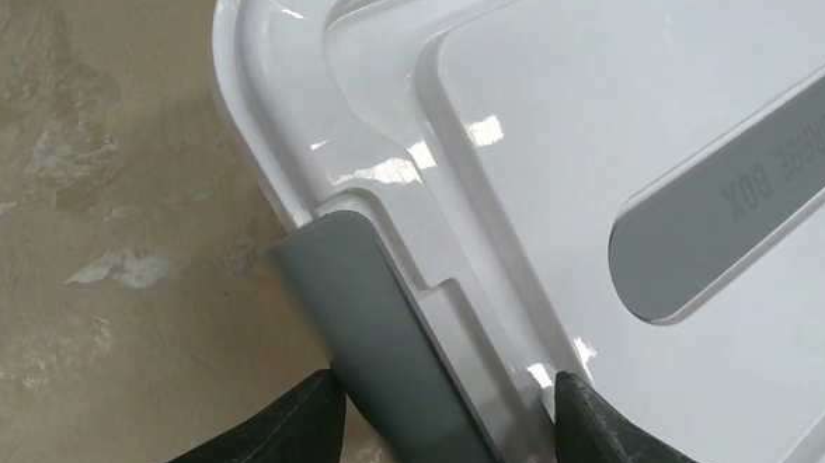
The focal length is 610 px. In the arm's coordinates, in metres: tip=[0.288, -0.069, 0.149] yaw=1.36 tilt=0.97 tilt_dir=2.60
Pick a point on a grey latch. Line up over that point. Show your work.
Grey latch: at (417, 406)
Spot straight below the gripper: (449, 381)
Gap right in the picture ≈ -0.014 m
Gap up in the picture ≈ -0.003 m
Picture right, in the arm's axes = (cos(yaw), sin(yaw)) = (cos(1.36), sin(1.36)) = (0.209, 0.978)
Picture up, in the arm's axes = (-sin(yaw), cos(yaw)) = (-0.978, 0.209)
Move = gap right × picture right + gap up × picture up = -0.014 × (0.209, 0.978) + (-0.003) × (-0.978, 0.209) = (0.000, -0.014) m
Goal = tip + move = (0.288, -0.069) + (0.000, -0.014) = (0.288, -0.083) m
Distance to move = √(0.000² + (-0.014)²) = 0.014 m
Lined up before the move (within 0.02 m)? 0.014 < 0.02, so yes
